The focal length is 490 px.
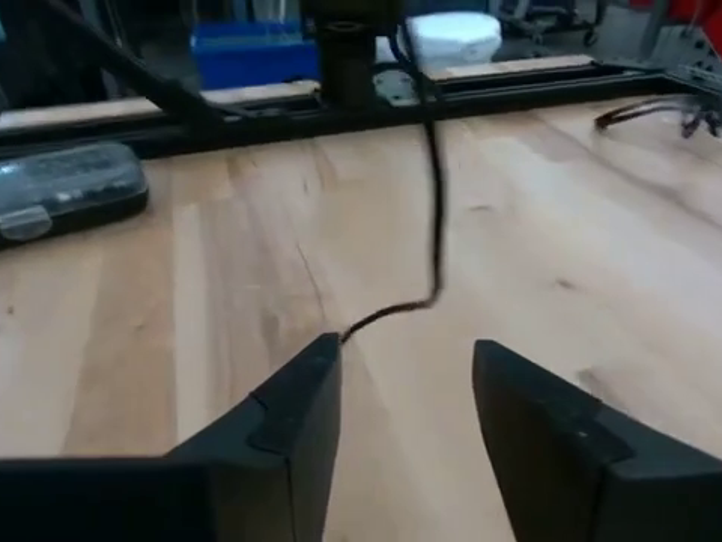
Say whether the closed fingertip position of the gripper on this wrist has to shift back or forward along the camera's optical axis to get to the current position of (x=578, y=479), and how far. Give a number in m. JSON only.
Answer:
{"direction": "back", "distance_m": 0.045}

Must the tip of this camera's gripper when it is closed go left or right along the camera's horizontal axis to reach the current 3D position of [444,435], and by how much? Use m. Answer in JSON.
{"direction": "right", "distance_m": 0.023}

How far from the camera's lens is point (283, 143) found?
17.68 inches

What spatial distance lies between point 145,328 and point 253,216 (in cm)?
12.1

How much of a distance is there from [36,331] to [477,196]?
0.964 feet

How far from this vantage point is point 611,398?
0.215 m

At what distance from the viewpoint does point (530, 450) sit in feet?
0.253

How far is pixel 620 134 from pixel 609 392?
33.1cm

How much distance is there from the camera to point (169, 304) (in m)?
0.271

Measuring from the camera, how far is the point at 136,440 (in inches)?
7.96

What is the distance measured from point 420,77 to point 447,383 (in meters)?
0.360

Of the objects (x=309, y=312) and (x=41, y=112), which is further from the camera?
(x=41, y=112)

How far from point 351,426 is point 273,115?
32.4 centimetres

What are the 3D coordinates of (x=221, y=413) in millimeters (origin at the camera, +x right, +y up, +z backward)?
(-61, -62, -213)

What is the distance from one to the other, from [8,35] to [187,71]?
0.676m

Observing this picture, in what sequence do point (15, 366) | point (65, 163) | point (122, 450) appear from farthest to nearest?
1. point (65, 163)
2. point (15, 366)
3. point (122, 450)

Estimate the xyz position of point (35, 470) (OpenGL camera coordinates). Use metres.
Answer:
(-0.023, -0.014, -0.034)

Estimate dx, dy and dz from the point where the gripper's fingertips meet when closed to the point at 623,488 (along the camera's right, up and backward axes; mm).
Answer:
(19, -6, 54)

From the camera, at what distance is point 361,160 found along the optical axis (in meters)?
0.420

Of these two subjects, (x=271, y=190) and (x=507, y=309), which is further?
(x=271, y=190)

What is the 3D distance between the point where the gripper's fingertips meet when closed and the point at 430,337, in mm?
141

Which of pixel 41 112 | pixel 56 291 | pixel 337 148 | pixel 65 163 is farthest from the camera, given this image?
pixel 41 112

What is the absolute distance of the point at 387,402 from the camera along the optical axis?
21.6 centimetres

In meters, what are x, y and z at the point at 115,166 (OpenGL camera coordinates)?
(-0.175, 0.074, -0.347)

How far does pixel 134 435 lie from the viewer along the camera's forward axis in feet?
0.667

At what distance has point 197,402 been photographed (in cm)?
21.7

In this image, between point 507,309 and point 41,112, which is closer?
point 507,309
